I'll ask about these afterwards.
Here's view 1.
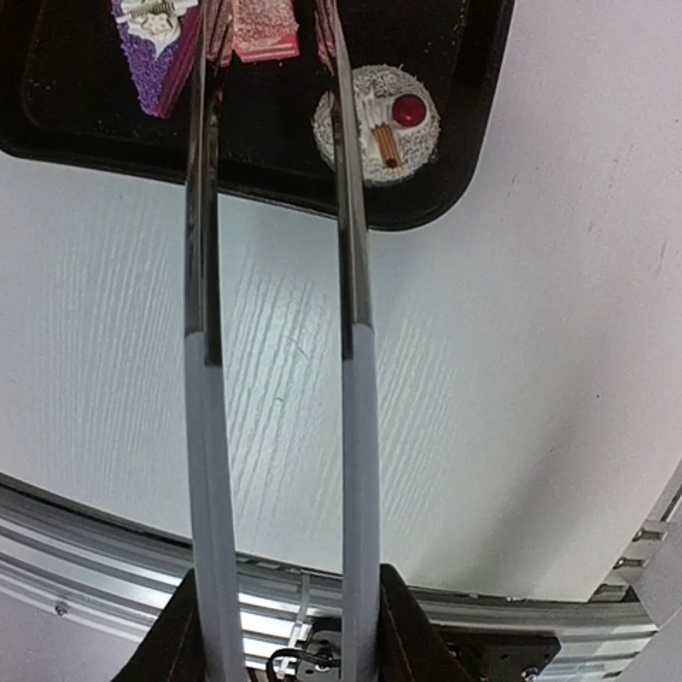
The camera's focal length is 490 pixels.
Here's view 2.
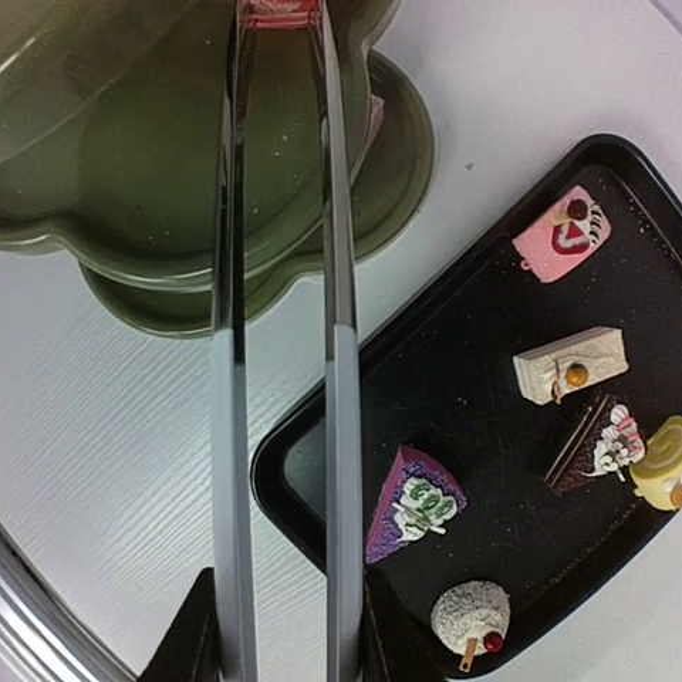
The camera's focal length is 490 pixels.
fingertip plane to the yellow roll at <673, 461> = 0.119 m
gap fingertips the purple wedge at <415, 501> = 0.189 m
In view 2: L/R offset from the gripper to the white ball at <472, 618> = right by 0.117 m
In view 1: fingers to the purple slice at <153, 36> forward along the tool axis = 0.145 m
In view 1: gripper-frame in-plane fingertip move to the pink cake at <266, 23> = left by 0.009 m, up by 0.127 m
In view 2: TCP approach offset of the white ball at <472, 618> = 0.099 m
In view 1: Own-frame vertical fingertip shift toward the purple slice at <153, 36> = up
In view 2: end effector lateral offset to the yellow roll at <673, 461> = right by 0.244 m
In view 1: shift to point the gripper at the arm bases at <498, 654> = right by 0.156 m, down by 0.257 m
